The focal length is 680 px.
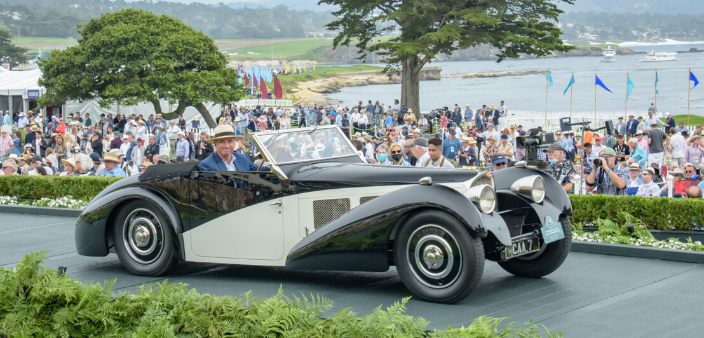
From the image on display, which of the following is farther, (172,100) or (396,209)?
(172,100)

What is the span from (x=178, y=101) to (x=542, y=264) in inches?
1369

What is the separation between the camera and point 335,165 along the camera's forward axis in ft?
23.5

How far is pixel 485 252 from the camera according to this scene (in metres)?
6.25

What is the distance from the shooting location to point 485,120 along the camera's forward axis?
33938 mm

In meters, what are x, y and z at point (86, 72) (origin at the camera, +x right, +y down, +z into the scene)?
(-15.22, -5.52, 39.25)

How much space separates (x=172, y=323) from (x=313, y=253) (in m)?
1.65

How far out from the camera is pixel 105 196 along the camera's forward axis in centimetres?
783

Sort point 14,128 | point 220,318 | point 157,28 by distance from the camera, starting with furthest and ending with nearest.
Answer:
point 157,28, point 14,128, point 220,318

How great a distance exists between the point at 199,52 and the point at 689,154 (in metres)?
30.0

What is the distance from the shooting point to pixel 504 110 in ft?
126

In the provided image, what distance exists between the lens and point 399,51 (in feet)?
127

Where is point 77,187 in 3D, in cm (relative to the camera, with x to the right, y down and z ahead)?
(-556, 37, 1388)

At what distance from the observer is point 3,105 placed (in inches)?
1630

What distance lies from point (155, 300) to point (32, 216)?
28.8 ft

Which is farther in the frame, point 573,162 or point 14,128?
point 14,128

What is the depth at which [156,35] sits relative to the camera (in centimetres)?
4162

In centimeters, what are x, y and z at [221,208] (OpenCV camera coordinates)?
(-139, 42, 727)

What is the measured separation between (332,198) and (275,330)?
2058mm

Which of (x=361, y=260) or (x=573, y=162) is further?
(x=573, y=162)

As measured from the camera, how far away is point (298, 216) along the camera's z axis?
6820 mm

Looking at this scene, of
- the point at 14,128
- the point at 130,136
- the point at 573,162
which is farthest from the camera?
the point at 14,128

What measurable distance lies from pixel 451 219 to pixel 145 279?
3606 millimetres
